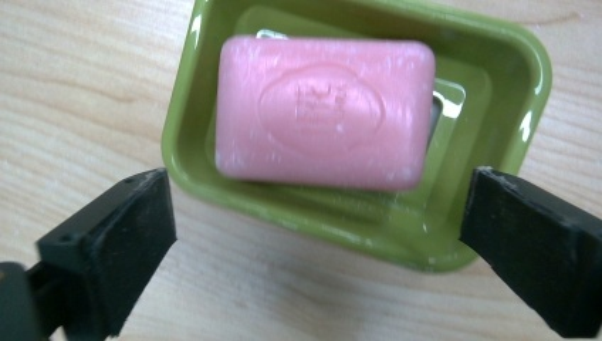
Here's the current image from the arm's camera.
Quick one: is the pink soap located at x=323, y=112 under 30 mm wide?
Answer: Nope
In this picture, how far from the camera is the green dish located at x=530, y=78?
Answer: 9.9 cm
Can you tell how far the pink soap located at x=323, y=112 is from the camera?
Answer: 10.0 cm
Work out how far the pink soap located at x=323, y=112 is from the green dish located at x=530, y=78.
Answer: 6.8 cm
